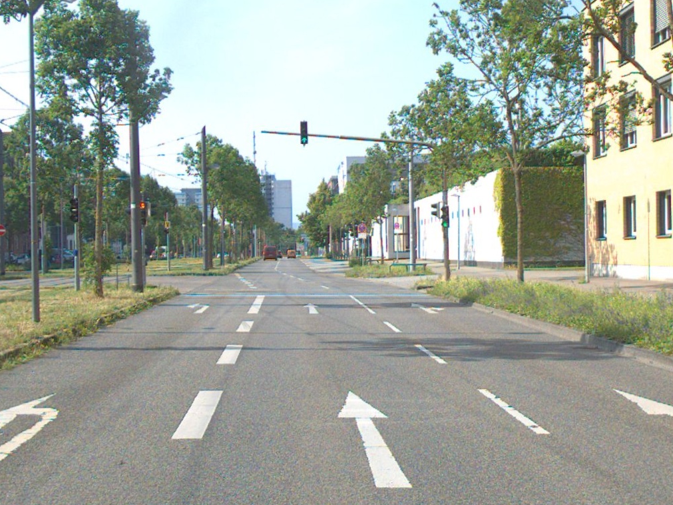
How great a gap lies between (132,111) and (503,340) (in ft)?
66.9

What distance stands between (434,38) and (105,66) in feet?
31.1

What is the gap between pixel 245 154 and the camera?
245 feet

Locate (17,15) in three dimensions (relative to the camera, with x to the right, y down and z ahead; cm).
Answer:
(-529, -376, 1810)

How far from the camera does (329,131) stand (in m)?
40.9

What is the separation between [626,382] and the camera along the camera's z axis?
475 inches

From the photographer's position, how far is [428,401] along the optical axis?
1057 centimetres

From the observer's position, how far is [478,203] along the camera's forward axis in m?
72.7

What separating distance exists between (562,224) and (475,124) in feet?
112

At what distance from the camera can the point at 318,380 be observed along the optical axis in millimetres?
12337

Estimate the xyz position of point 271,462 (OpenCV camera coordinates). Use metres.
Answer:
(-0.46, 1.43, 7.70)

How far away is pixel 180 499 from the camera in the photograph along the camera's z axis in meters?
6.49

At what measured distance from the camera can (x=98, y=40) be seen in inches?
1235

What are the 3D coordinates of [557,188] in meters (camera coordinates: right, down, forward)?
(13.41, -3.69, 64.63)

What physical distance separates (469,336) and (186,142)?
5714 centimetres

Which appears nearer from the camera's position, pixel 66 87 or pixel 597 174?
pixel 66 87

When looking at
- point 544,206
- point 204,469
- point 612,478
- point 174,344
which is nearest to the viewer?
point 612,478

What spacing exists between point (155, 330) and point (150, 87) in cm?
1261

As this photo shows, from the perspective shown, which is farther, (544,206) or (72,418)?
(544,206)

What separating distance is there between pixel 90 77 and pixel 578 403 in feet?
74.1

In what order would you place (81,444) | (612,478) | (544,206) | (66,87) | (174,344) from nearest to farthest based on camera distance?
(612,478) < (81,444) < (174,344) < (66,87) < (544,206)

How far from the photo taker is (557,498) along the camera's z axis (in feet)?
21.1

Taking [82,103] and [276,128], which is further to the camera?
[276,128]
